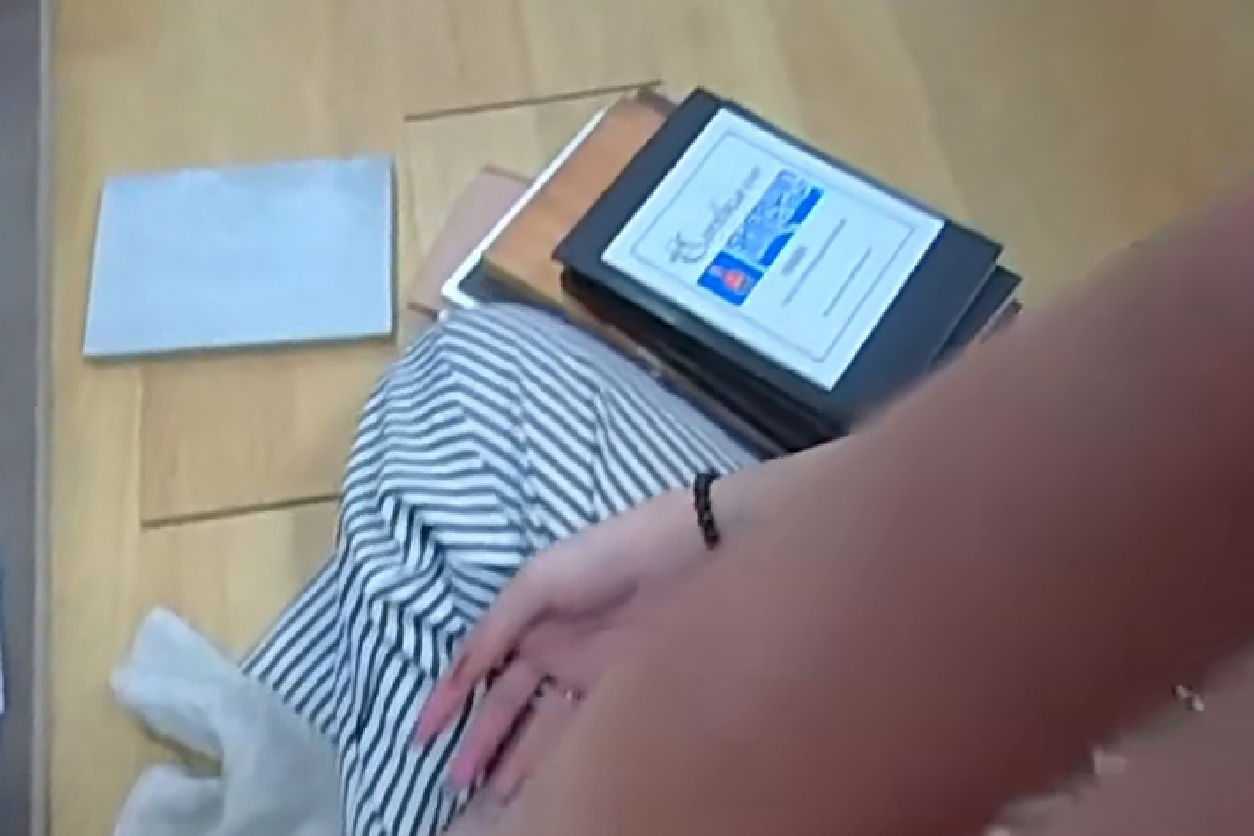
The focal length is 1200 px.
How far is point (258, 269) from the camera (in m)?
0.814
